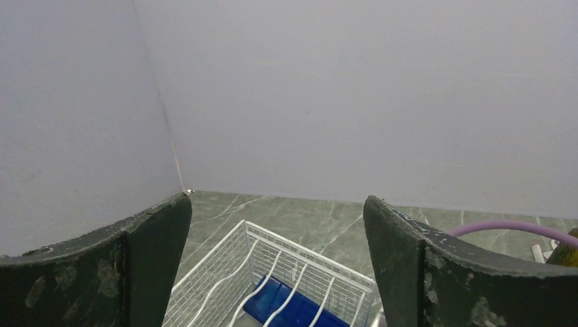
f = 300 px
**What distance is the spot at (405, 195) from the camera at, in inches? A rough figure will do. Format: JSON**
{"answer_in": 26}

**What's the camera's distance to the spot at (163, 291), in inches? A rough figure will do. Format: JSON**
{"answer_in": 5}

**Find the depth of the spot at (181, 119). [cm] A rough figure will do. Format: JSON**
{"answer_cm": 65}

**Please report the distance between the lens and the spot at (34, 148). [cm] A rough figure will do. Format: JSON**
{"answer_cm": 36}

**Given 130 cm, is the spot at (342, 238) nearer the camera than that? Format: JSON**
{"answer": true}

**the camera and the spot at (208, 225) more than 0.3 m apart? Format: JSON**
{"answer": true}

